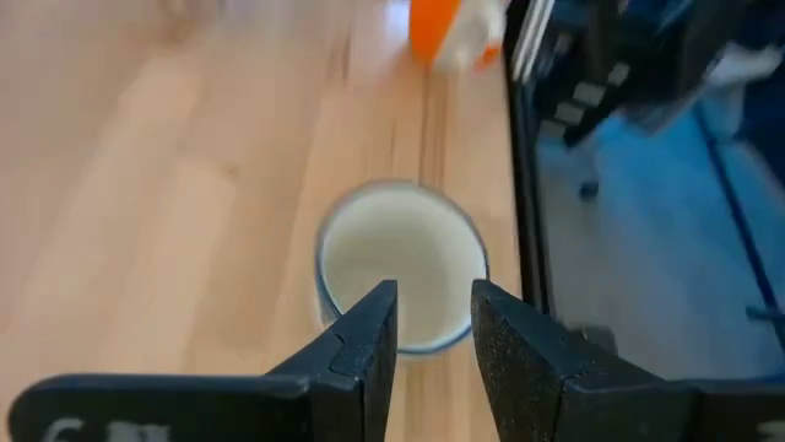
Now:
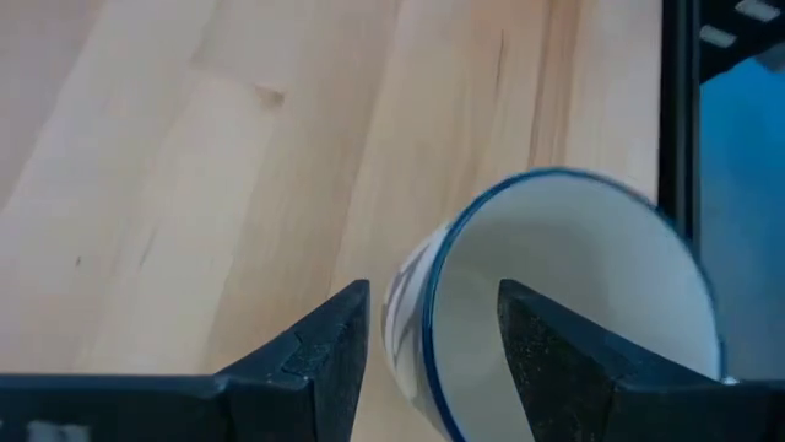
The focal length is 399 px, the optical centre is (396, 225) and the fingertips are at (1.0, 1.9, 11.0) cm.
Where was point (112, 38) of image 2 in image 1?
[120, 136]
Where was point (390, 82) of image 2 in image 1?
[315, 154]
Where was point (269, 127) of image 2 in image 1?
[231, 192]
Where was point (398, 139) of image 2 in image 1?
[322, 192]
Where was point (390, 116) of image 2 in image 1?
[316, 177]
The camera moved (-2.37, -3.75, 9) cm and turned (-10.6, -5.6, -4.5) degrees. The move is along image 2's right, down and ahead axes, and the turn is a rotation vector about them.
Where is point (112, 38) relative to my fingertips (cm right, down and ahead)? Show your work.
In image 1: (120, 136)
Lens distortion: small
Corrected for the turn = (120, 136) rotated by (10.6, 5.6, 4.5) degrees = (170, 42)
Shift in x = 170 − 112 = 58 px
Pixels from centre = 170 − 396 = -226 px
Depth = (focal length × move right − pixels from centre × move ahead) / shift = (399 × (-2.37) − (-226) × 9) / 58 = (-945.63 − (-2034)) / 58 = 1088.37 / 58 = 18.8 cm
Right of the camera ≈ -13.6 cm
Down from the camera ≈ -8.9 cm
From the fingertips = (right, down, depth) − fingertips = (-13.6, -8.9, 18.8) − (1.0, 1.9, 11.0) = (-14.6, -10.8, 7.8) cm
If I closed now, would that point be between the fingertips? no
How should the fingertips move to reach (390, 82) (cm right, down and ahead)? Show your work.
In image 1: (315, 154)
Lens distortion: small
Corrected for the turn = (315, 154) rotated by (10.6, 5.6, 4.5) degrees = (361, 71)
Shift in x = 361 − 390 = -29 px
Pixels from centre = 361 − 396 = -35 px
Depth = (focal length × move right − pixels from centre × move ahead) / shift = (399 × (-2.37) − (-35) × 9) / (-29) = (-945.63 − (-315)) / (-29) = -630.63 / (-29) = 21.7 cm
Right of the camera = (x − centre x) × depth / focal length = (390 − 396) × 21.7 / 399 = -0.3 cm
Down from the camera = (y − centre y) × depth / focal length = (82 − 225) × 21.7 / 399 = -7.8 cm
From the fingertips = (right, down, depth) − fingertips = (-0.3, -7.8, 21.7) − (1.0, 1.9, 11.0) = (-1.3, -9.7, 10.7) cm
If I closed now, would that point be between the fingertips? no
